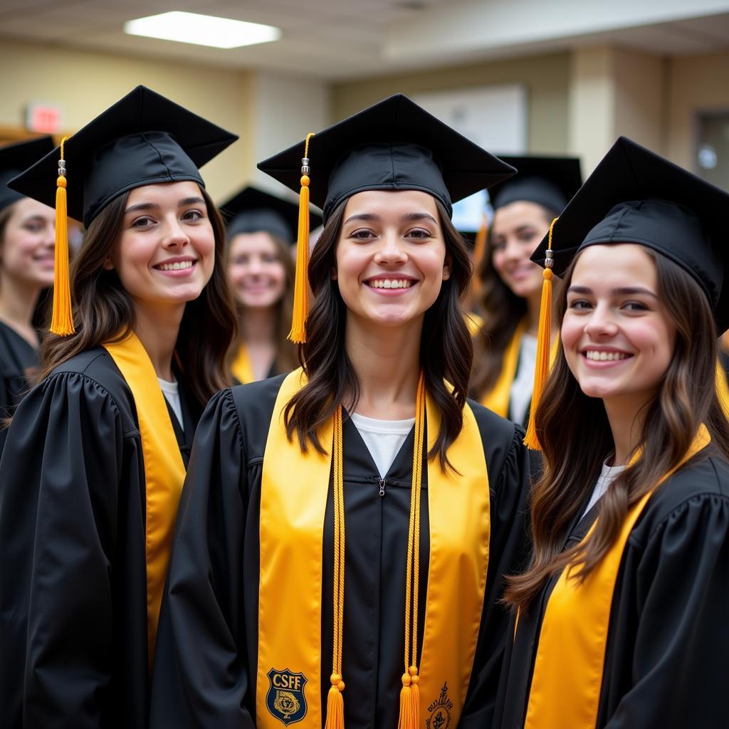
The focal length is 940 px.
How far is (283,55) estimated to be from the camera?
9.87 metres

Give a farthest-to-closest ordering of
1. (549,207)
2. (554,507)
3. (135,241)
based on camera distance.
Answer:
1. (549,207)
2. (135,241)
3. (554,507)

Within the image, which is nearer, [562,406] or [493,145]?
[562,406]

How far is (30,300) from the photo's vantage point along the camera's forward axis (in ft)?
13.1

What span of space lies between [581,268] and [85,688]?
4.75 ft

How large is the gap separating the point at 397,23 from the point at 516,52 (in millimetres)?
1189

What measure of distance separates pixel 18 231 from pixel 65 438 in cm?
189

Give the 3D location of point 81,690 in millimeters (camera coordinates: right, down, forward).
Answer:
(-644, 742, 2143)

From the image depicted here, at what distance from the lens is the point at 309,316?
2.39 meters

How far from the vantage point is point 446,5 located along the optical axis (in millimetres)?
8398

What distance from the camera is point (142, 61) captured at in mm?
10070

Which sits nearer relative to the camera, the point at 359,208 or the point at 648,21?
the point at 359,208

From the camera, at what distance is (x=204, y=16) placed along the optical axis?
8.23m

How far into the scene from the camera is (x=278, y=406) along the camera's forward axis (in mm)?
2305

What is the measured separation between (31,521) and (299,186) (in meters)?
1.09

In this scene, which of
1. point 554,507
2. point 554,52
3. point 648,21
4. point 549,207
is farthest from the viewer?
point 554,52

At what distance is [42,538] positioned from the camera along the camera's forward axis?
217cm

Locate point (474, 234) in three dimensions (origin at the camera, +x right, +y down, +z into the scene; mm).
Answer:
(597, -705, 5109)

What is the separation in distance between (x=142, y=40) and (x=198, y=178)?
7.27 metres

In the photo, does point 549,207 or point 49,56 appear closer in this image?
point 549,207

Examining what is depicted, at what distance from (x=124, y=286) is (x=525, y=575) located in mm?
1342

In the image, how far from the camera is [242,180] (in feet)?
35.8

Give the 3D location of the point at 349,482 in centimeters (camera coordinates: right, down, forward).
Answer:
(-4, 28, 221)
